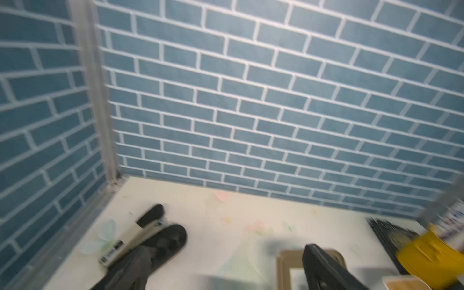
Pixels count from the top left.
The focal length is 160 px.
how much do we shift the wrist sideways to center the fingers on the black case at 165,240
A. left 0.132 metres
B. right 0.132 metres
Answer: A
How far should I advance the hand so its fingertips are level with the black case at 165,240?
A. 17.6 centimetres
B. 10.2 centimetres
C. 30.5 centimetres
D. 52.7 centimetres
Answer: A
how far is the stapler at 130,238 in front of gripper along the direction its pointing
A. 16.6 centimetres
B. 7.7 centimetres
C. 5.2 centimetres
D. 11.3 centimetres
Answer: A
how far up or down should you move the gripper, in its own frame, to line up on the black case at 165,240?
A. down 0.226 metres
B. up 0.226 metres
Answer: A
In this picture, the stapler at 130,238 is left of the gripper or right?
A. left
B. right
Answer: A
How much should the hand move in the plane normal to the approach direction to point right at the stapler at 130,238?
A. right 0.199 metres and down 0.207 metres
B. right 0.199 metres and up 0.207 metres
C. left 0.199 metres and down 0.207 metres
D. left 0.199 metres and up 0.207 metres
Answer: C
